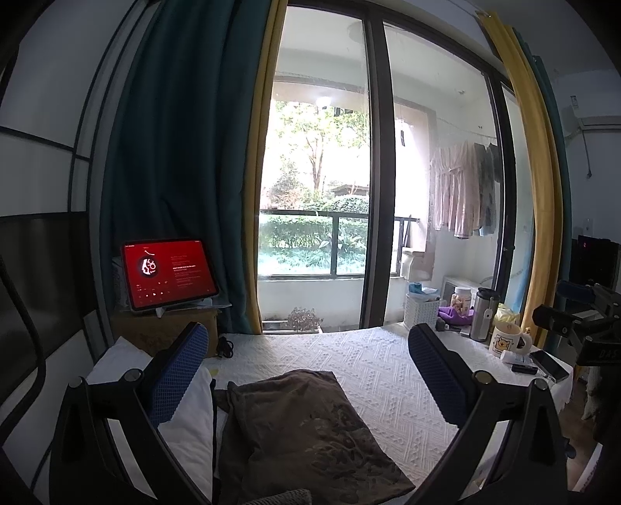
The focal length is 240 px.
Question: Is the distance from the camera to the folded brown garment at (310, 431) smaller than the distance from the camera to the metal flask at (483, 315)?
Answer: yes

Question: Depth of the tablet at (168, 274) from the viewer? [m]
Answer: 0.512

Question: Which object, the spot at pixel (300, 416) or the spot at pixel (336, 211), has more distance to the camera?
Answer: spot at pixel (336, 211)

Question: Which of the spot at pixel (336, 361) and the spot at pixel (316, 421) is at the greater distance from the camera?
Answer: spot at pixel (336, 361)

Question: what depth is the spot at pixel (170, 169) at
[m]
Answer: 0.544

